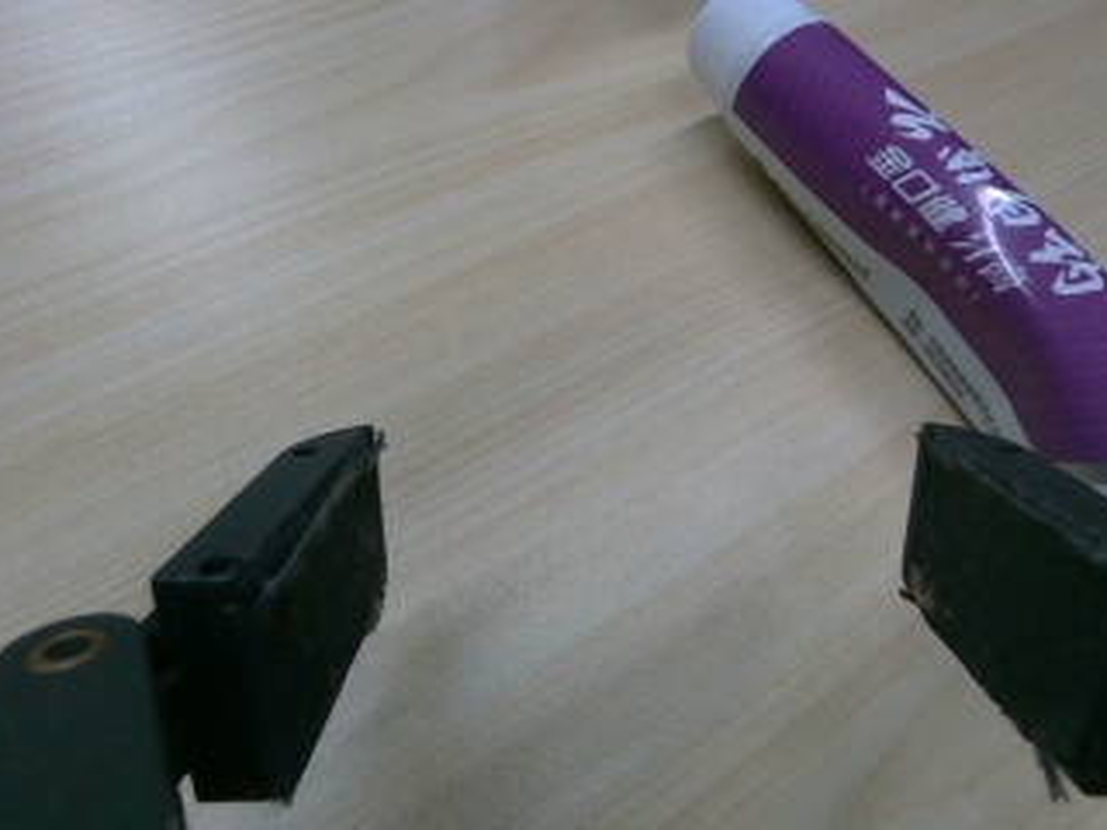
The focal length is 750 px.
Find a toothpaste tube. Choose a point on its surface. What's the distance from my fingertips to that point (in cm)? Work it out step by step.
Where the fingertips would meet: pixel (656, 458), depth ≈ 11.2 cm
Toothpaste tube: pixel (1053, 361), depth ≈ 12.1 cm
Ahead = object depth - fingertip depth = 12.1 - 11.2 = 0.9 cm
Right of the fingertips ≈ 6.6 cm
Down from the fingertips ≈ -1.5 cm
Total distance = √(ahead² + right² + down²) = √(0.9² + 6.6² + (-1.5)²) = 6.8 cm
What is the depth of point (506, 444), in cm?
13.5
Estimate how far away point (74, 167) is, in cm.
16.8
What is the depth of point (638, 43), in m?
0.210
